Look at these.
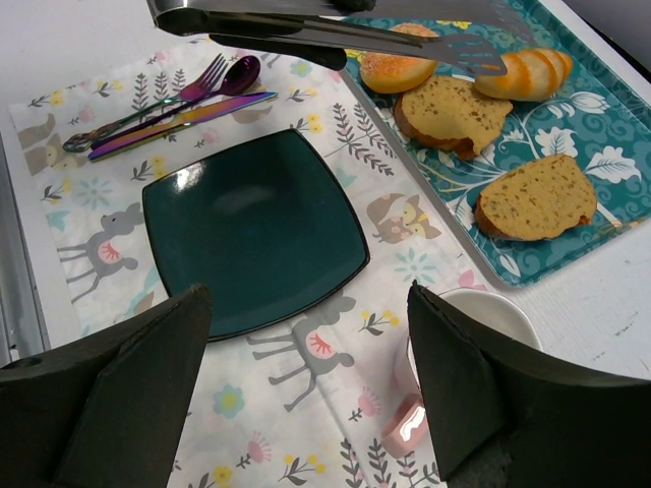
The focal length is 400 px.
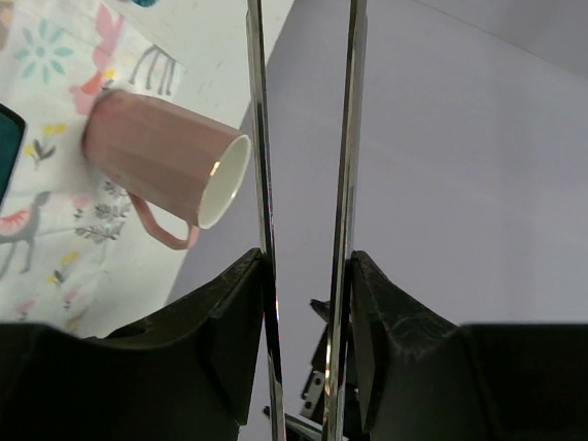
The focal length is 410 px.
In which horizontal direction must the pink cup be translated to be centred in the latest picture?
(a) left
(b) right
b
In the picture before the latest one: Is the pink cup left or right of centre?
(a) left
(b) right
b
